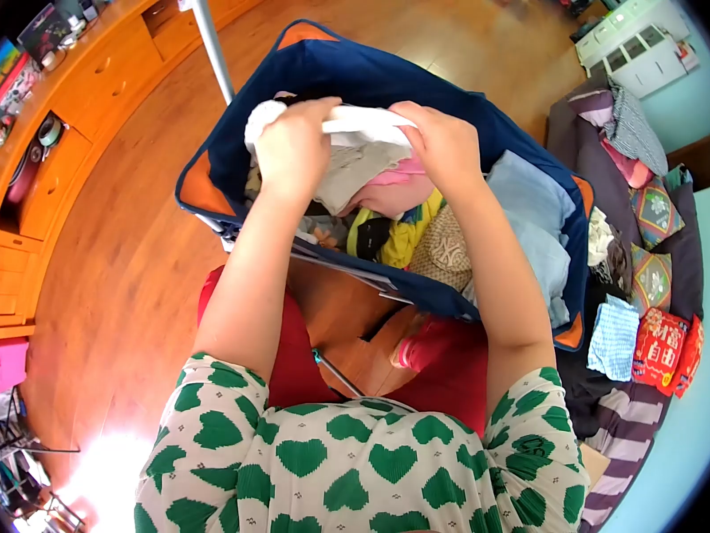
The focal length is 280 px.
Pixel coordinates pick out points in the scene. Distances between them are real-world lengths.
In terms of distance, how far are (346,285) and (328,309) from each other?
106mm

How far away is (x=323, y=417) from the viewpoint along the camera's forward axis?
258 mm

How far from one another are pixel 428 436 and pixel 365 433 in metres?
0.069

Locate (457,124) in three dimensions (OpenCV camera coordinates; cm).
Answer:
(11.9, -16.0, 26.6)

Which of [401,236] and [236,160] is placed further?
[401,236]

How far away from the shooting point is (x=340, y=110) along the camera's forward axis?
11.61 inches

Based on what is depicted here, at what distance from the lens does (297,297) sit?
0.868 metres

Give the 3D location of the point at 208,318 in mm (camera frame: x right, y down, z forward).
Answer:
(-171, 64, 287)

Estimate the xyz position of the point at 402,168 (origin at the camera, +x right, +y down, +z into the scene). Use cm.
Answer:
(10.4, -21.0, 56.0)

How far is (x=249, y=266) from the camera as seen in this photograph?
281 mm

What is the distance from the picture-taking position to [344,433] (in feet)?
0.789

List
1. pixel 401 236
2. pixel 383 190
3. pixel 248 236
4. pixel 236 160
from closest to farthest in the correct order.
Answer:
pixel 248 236, pixel 236 160, pixel 383 190, pixel 401 236

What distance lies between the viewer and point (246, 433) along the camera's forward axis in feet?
0.703

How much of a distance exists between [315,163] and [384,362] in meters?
0.794

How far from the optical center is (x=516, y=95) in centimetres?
127.6

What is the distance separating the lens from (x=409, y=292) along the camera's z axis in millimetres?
431

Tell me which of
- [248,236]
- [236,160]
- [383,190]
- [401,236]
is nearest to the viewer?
[248,236]

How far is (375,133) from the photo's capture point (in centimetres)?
34.1

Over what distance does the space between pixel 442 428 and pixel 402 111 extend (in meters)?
0.366

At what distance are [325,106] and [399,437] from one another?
380mm

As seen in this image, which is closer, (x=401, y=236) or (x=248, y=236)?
(x=248, y=236)

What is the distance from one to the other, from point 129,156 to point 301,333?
3.468ft
